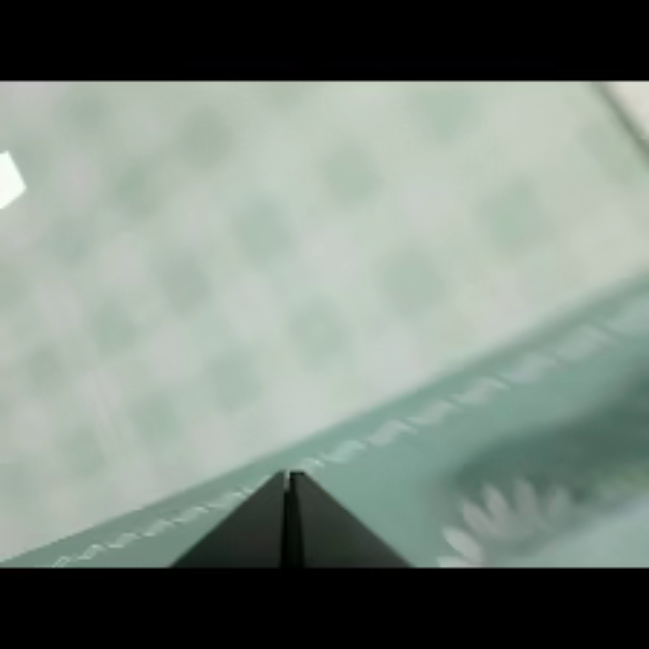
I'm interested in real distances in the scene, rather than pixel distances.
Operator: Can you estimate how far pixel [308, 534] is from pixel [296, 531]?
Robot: 18 mm
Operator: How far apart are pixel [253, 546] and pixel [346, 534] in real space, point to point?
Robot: 21 mm
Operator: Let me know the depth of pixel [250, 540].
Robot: 143 mm
